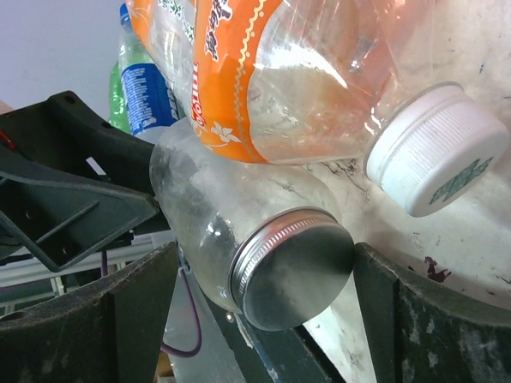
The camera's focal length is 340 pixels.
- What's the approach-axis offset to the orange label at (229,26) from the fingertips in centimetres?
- 1.1 cm along the approach axis.
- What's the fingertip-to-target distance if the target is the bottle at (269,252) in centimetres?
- roughly 3.3 cm
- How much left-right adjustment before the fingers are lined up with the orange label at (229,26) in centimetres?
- 0.7 cm left to line up with the orange label at (229,26).
